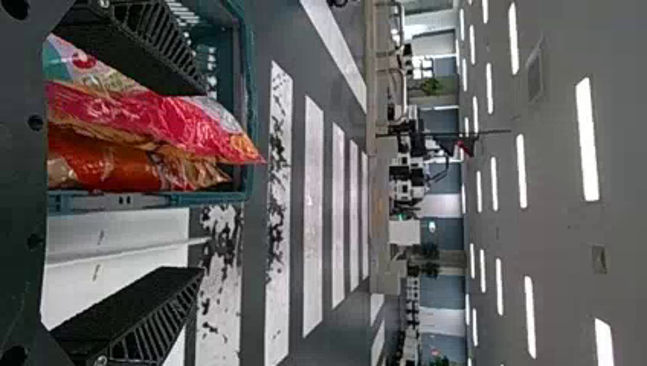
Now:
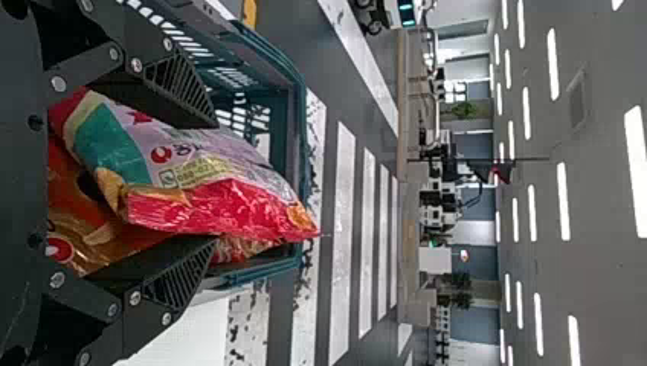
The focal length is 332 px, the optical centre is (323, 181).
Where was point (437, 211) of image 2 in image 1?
[406, 185]
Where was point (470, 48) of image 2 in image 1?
[437, 23]
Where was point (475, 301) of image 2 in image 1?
[442, 270]
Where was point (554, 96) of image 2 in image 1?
[514, 71]
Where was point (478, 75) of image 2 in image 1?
[444, 51]
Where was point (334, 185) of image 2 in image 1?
[304, 160]
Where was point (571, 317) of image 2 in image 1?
[527, 278]
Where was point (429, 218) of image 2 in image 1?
[398, 193]
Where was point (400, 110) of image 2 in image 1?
[368, 86]
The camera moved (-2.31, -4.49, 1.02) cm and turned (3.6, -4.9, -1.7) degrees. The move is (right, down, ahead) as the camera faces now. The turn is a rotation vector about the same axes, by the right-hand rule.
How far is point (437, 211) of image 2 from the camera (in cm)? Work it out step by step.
Match in image 1: (406, 185)
Lens distortion: small
Without the rotation = (406, 185) rotated by (-3.6, 4.9, 1.7) degrees = (437, 209)
Disparity in y = 209 − 211 = -2 px, too small to triangulate
Estimated depth ≈ 866.4 cm
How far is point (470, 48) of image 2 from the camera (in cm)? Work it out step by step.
Match in image 1: (437, 23)
Lens distortion: small
Without the rotation = (437, 23) rotated by (-3.6, 4.9, 1.7) degrees = (471, 47)
Disparity in x = 471 − 470 = 1 px, too small to triangulate
Estimated depth ≈ 1214.2 cm
